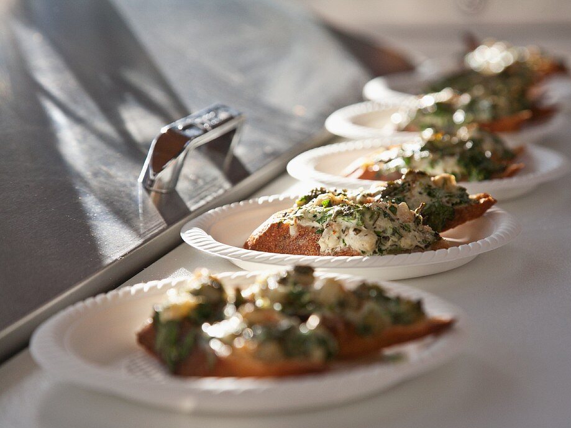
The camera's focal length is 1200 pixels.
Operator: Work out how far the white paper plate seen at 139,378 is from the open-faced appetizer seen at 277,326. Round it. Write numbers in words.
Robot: Two inches.
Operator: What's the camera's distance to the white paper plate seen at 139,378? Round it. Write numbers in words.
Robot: Eighteen inches.
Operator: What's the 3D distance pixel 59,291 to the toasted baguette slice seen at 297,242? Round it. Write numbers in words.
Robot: Five inches.
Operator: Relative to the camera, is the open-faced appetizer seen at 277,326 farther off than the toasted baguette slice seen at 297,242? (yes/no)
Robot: No.
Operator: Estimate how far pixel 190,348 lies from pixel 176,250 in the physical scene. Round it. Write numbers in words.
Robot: Eight inches.
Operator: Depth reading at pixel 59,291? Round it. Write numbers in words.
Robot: Twenty-two inches.
